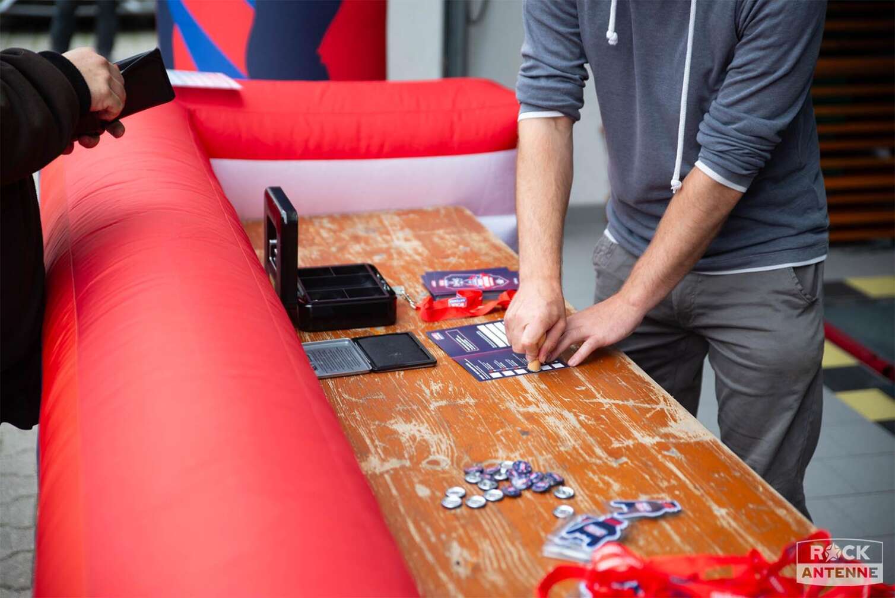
how wide the grey trousers is (m)? No need to be exact. Digits only.

0.4

Find the distance between the red lanyard at x=461, y=305 and the camera. Measure in m. No need to be exact. Digits only.

2.7

Check the length of the pile of pin badges. Measure in m. No need to be exact. Digits only.

0.2

Using depth, how far is the red lanyard at x=461, y=305 from the pile of pin badges at x=507, y=485 (m)? No need to be exact. Digits only.

0.6

The grey trousers and the pile of pin badges: which of them is farther from the lens?

grey trousers

